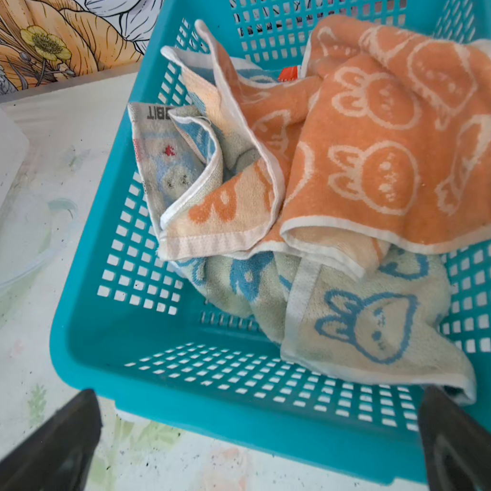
how much further does the gripper need to advance to be level with the teal perforated plastic basket at (x=186, y=364)
Use m. No need to be exact.
About 0.09m.
Would a move to the left bring the gripper in line with the teal perforated plastic basket at (x=186, y=364)?
Yes.
